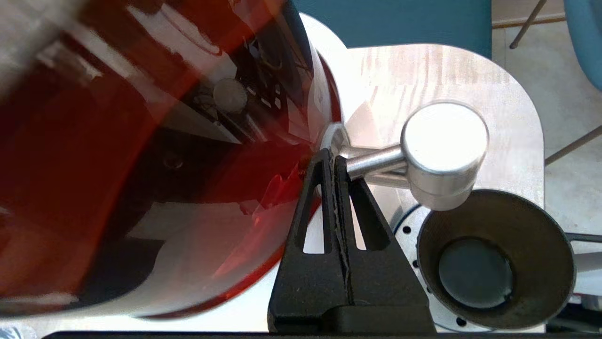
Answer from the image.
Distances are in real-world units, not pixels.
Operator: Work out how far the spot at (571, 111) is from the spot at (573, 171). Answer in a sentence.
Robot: Measured point to point, the spot at (571, 111) and the spot at (573, 171) are 206mm apart.
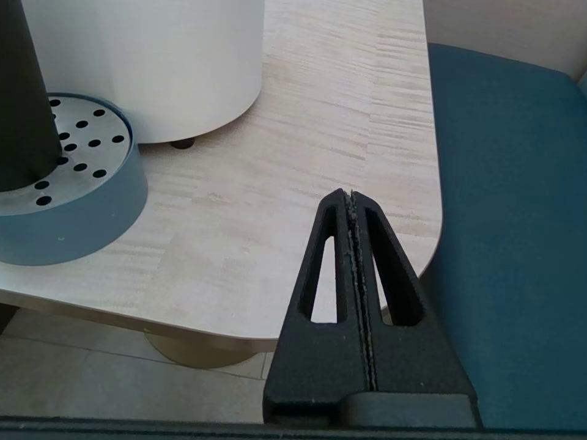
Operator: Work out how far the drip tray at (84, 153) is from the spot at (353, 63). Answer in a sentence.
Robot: Measured point to point, the drip tray at (84, 153) and the spot at (353, 63) are 323mm apart.
